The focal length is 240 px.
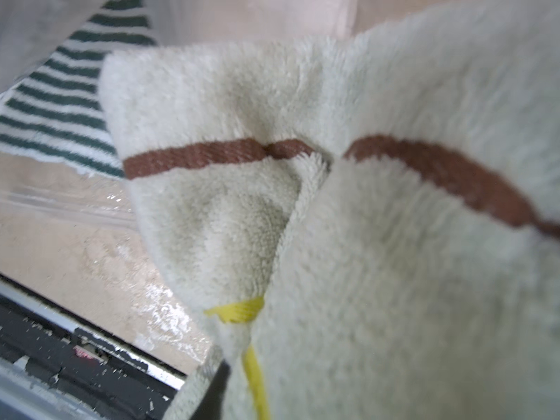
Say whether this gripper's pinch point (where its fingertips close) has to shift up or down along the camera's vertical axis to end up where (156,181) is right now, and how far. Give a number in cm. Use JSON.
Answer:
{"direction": "up", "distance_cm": 5.8}

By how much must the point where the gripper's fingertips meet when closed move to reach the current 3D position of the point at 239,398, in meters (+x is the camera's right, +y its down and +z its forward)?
(-0.011, -0.008, -0.038)

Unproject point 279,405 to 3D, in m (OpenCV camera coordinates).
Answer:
(0.000, 0.039, 0.050)

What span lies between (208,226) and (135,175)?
0.081ft

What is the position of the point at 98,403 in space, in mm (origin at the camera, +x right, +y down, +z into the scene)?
(-176, 175, 229)

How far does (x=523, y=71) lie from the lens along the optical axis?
0.146ft

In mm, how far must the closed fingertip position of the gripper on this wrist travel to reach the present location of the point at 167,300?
184

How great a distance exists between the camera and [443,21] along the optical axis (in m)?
0.06

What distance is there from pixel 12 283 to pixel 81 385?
0.12 meters

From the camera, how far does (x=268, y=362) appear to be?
5.5 cm

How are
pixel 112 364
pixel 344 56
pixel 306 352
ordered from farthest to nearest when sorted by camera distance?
pixel 112 364 → pixel 344 56 → pixel 306 352

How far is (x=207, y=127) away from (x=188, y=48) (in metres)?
0.02

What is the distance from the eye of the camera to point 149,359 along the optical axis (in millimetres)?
231

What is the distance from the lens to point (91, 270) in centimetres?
24.1

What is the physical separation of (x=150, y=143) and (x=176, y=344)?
0.23m

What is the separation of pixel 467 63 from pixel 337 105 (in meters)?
0.03

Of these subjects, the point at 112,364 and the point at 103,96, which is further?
the point at 112,364

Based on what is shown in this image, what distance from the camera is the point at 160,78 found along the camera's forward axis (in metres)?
0.06

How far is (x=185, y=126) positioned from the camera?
6.5 cm

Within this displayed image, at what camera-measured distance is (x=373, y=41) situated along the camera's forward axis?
68 millimetres

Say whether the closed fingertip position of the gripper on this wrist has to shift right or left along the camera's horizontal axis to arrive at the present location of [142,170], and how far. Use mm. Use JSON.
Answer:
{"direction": "left", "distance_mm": 40}

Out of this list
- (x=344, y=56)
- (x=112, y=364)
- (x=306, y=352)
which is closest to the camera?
(x=306, y=352)

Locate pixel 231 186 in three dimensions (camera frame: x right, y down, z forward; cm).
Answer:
(-1.4, -0.7, 7.0)

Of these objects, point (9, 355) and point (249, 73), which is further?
point (9, 355)

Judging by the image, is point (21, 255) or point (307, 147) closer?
point (307, 147)

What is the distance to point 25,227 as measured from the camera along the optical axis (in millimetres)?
247

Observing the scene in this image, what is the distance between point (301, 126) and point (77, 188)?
0.28 metres
